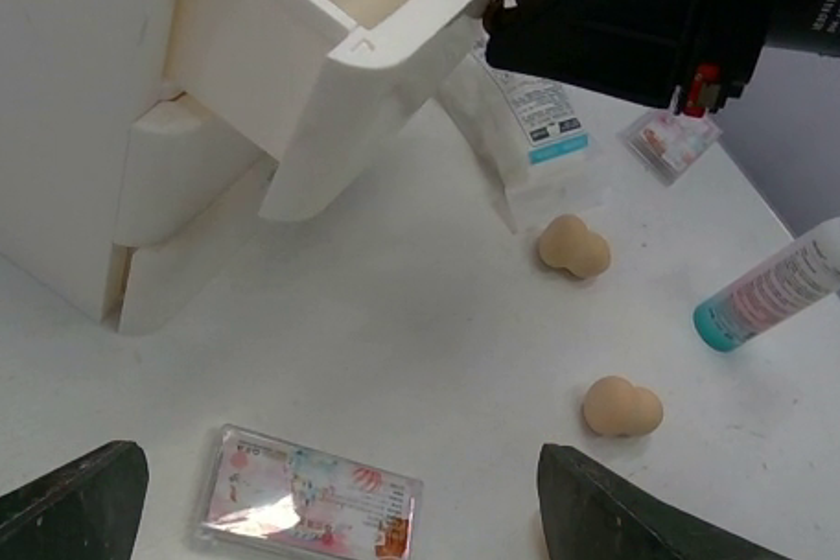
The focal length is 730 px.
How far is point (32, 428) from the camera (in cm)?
35.1
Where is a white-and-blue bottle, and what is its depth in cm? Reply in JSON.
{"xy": [796, 273], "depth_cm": 49.6}
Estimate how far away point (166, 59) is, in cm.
23.1
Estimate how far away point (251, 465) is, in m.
0.371
